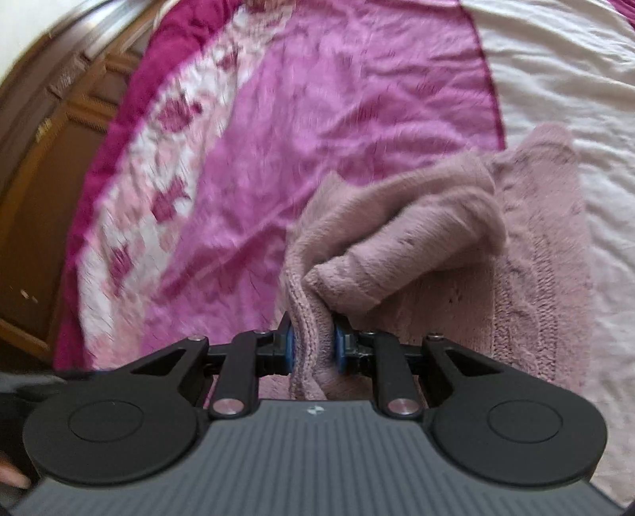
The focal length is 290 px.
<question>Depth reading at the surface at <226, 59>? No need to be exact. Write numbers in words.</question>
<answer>six hundred thirty-three millimetres</answer>
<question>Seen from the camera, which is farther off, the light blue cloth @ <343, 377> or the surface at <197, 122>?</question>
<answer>not in the image</answer>
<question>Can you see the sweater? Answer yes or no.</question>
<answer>yes</answer>
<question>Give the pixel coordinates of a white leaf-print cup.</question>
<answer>white leaf-print cup not visible</answer>
